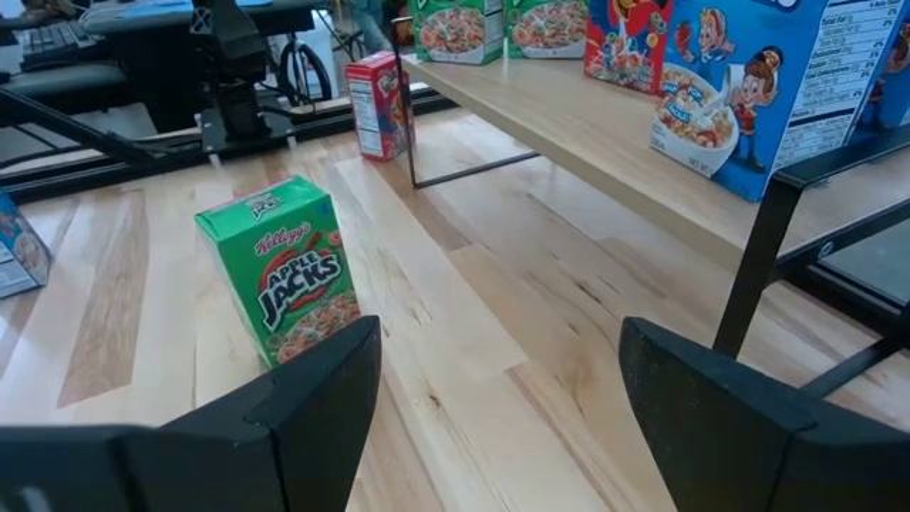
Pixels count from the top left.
can u tell if the green cereal box @ (273,233) is left or right of gripper
Tell me briefly.

Left, I think.

how much further does the gripper need to advance to be level with the green cereal box @ (273,233)
In inches, please. Tell me briefly.

About 6.4 in, forward only.

